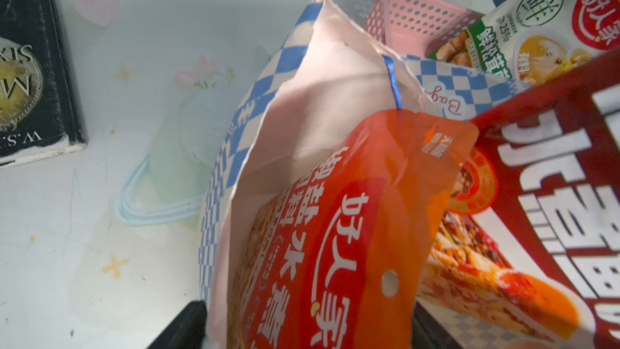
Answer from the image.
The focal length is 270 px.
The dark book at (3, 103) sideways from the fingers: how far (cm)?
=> It comes to 30.6 cm to the left.
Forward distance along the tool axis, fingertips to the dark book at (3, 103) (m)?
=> 0.204 m ahead.
